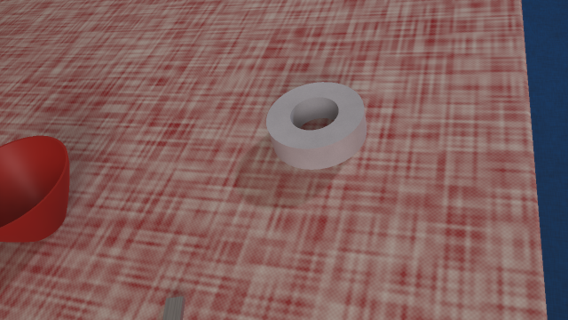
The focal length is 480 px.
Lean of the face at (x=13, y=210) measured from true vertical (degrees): 34
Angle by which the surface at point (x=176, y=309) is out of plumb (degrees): 89
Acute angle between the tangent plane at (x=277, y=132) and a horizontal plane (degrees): 0
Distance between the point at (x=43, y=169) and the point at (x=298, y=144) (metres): 0.18
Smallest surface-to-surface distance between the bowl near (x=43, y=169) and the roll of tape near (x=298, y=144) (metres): 0.13
